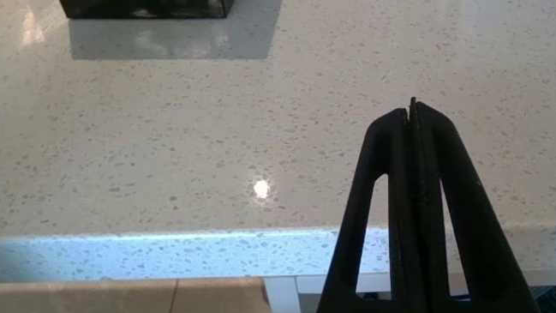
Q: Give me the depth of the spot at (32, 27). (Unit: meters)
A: 0.441 meters
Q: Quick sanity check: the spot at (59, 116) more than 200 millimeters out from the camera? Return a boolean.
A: True
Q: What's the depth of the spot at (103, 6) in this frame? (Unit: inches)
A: 16.9 inches
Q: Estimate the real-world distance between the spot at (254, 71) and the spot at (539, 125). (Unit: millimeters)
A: 180 millimeters
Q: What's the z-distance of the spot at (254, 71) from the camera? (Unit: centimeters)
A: 36.2 centimeters
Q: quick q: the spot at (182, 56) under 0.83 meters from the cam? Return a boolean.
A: True
